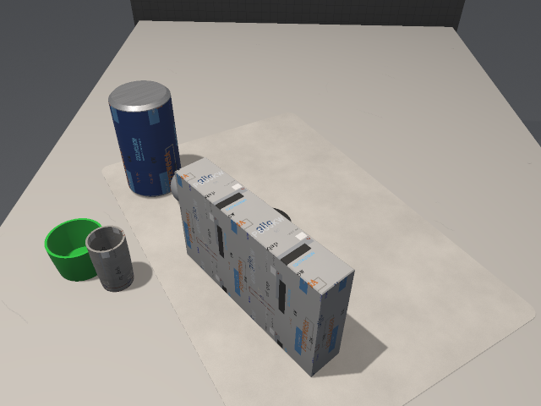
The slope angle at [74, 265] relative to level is 86°.
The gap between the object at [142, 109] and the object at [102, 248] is 10.6 centimetres.
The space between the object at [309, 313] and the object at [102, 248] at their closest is 5.5 centimetres.
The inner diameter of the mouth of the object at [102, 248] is 3.1 centimetres.
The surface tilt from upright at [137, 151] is 0°.
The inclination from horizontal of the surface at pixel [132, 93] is 0°.
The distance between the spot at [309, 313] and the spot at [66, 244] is 28.0 centimetres.
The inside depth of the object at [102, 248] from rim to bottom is 5.5 centimetres.
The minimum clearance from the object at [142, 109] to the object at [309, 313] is 9.5 centimetres.
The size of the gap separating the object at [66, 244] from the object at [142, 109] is 8.2 centimetres.
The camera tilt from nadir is 49°.
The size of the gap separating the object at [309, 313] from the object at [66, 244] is 7.8 centimetres.
